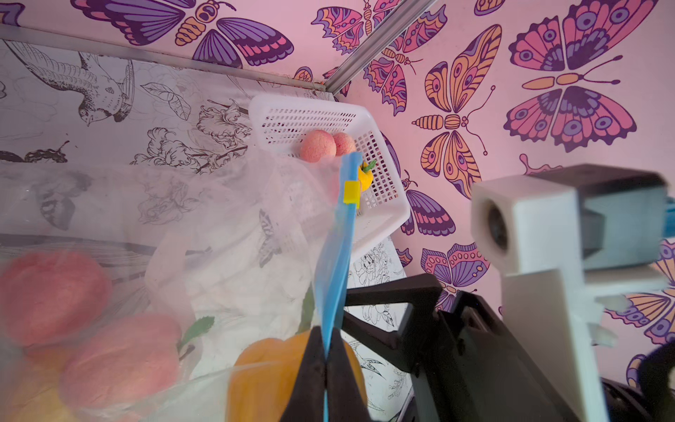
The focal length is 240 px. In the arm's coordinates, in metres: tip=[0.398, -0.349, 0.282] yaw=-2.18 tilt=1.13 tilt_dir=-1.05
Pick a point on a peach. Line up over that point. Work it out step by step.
Peach: at (55, 286)
Spot straight below the gripper: (169, 341)
Error right in the image ≈ -0.103 m
Error up in the image ≈ 0.038 m
Image right, in the arm's axes = (cos(yaw), sin(yaw)) = (cos(-2.18), sin(-2.18)) = (-0.572, -0.820)
Image up, in the arm's axes = (-sin(yaw), cos(yaw)) = (0.820, -0.572)
Move = error right * image right + error up * image up = -0.103 * (-0.572, -0.820) + 0.038 * (0.820, -0.572) = (0.090, 0.063) m
Goal = tip + move = (0.398, -0.349) + (0.090, 0.063) = (0.488, -0.286) m
Distance to move = sqrt(0.090^2 + 0.063^2) = 0.110 m
Lined up before the move (within 0.02 m)? 0.110 >= 0.02, so no
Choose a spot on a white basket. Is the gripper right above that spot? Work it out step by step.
White basket: at (282, 116)
Spot straight below the gripper: (169, 341)
Error right in the image ≈ 0.063 m
Error up in the image ≈ 0.310 m
Image right, in the arm's axes = (cos(yaw), sin(yaw)) = (cos(-2.18), sin(-2.18)) = (-0.572, -0.820)
Image up, in the arm's axes = (-sin(yaw), cos(yaw)) = (0.820, -0.572)
Move = error right * image right + error up * image up = 0.063 * (-0.572, -0.820) + 0.310 * (0.820, -0.572) = (0.218, -0.229) m
Goal = tip + move = (0.398, -0.349) + (0.218, -0.229) = (0.616, -0.578) m
Distance to move = sqrt(0.218^2 + (-0.229)^2) = 0.316 m
Lined up (within 0.02 m)? 0.316 >= 0.02, so no
